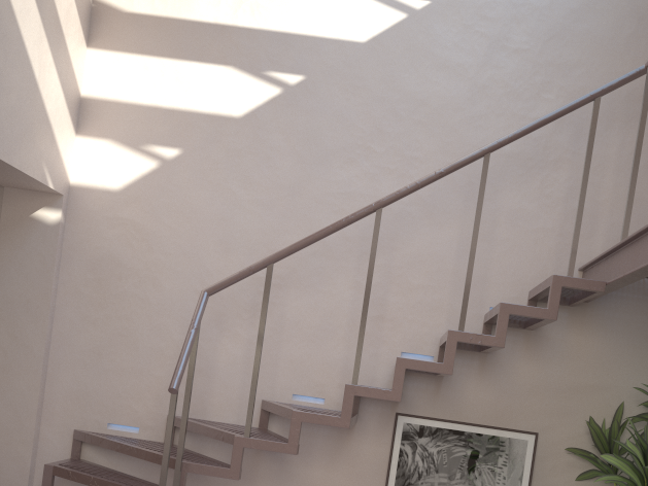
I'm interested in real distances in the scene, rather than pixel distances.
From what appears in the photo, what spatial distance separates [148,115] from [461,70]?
6.55 feet

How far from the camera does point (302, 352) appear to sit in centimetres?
597

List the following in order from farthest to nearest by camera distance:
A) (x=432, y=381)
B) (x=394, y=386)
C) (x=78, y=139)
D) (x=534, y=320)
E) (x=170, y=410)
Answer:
(x=78, y=139)
(x=432, y=381)
(x=534, y=320)
(x=394, y=386)
(x=170, y=410)

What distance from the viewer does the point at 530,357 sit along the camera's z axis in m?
5.86

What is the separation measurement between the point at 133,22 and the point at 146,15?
0.09 meters

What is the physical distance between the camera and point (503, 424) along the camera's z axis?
19.0 ft

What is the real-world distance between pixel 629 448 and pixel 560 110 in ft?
6.05

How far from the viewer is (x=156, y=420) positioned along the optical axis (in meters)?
5.98

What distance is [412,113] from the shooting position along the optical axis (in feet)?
20.2

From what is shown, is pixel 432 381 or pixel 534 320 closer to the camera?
pixel 534 320

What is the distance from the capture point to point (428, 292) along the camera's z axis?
5.97 m

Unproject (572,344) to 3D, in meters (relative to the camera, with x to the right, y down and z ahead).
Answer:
(1.57, 0.63, 5.85)

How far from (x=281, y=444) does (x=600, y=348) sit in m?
2.19

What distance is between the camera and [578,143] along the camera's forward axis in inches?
238

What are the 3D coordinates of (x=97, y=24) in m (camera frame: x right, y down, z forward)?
(-1.43, -1.35, 6.39)

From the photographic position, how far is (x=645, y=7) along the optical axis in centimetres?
613

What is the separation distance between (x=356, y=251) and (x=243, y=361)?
1009 millimetres

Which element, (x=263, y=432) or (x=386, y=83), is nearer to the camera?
(x=263, y=432)

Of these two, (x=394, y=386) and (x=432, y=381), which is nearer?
(x=394, y=386)

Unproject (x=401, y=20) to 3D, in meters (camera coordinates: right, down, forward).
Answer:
(0.49, -1.36, 6.24)

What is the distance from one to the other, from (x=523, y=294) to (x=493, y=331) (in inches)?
11.5

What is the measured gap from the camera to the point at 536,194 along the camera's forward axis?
6.01m

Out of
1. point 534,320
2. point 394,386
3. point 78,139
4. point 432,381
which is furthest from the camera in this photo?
point 78,139
